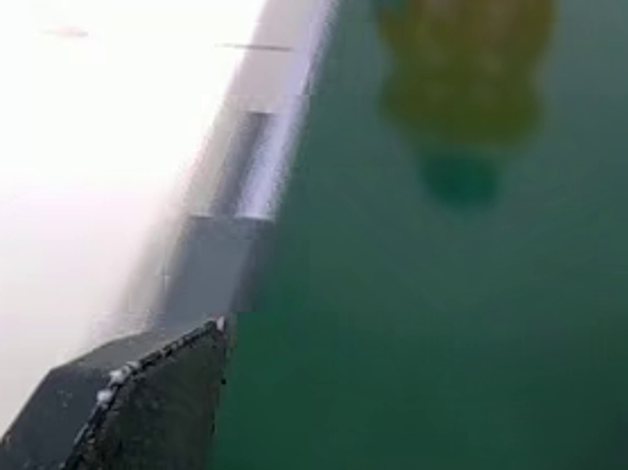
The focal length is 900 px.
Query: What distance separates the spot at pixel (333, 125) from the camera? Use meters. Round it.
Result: Around 0.20 meters.
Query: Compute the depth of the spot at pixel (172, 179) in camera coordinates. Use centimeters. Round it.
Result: Approximately 29 centimeters.
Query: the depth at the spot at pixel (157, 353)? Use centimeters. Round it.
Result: I'd estimate 9 centimeters.
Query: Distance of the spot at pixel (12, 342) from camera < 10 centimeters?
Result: no
